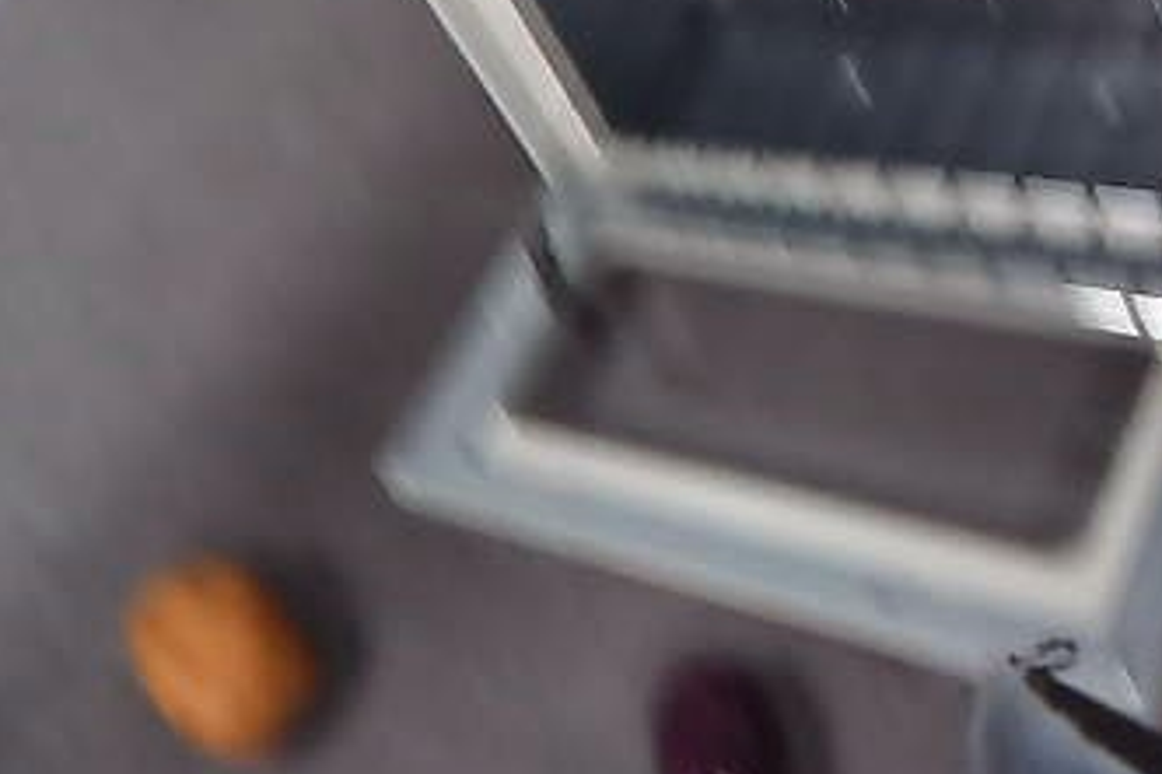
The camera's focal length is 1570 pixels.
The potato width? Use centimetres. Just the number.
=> 6
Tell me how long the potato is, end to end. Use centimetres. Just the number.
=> 8
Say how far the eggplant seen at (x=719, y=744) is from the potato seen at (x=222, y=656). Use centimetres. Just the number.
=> 19
